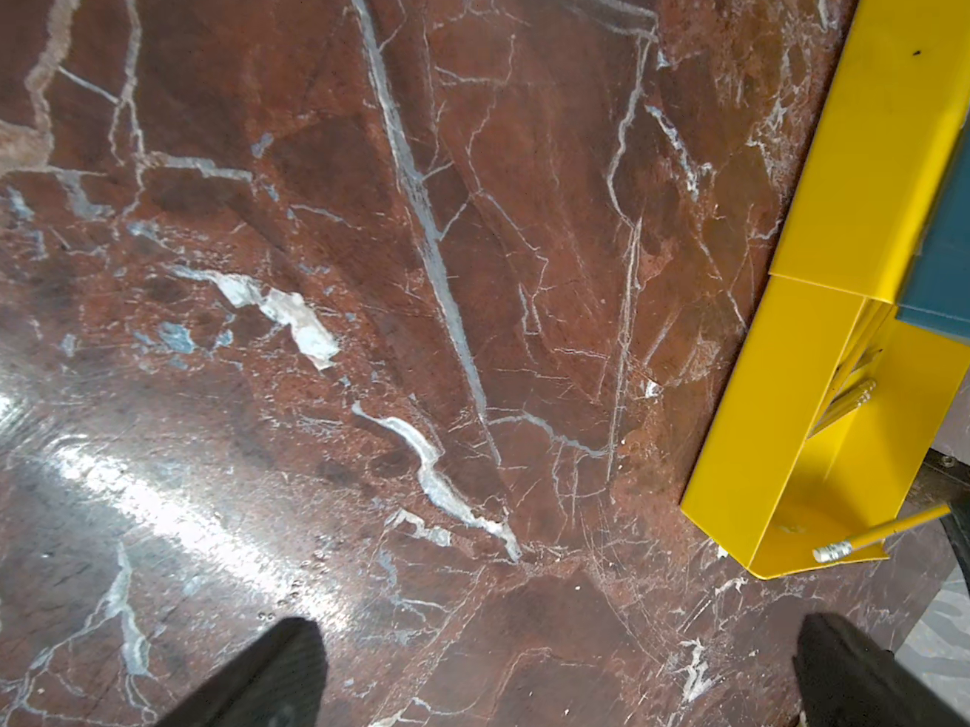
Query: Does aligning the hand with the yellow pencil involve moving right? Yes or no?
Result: Yes.
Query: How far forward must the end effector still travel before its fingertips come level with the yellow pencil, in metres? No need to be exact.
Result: 0.17
